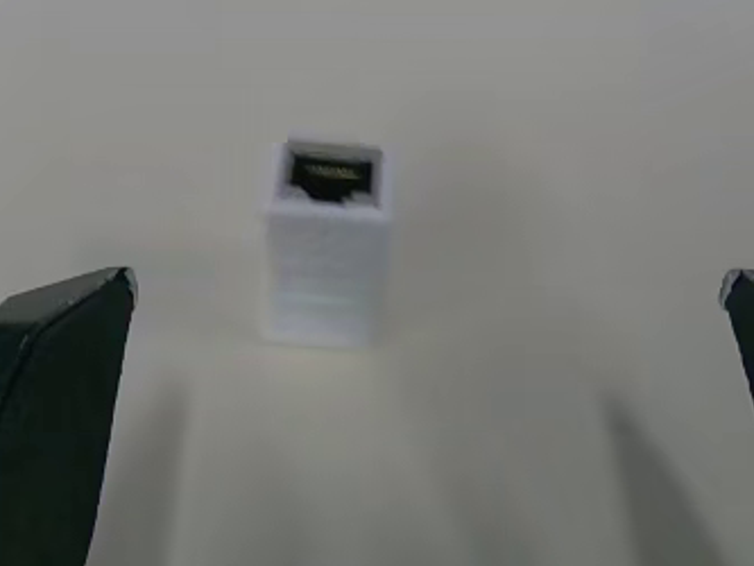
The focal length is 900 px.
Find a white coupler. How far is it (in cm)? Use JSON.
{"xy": [327, 245], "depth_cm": 14.2}
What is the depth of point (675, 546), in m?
0.132
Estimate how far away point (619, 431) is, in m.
0.144
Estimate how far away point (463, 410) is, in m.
0.147
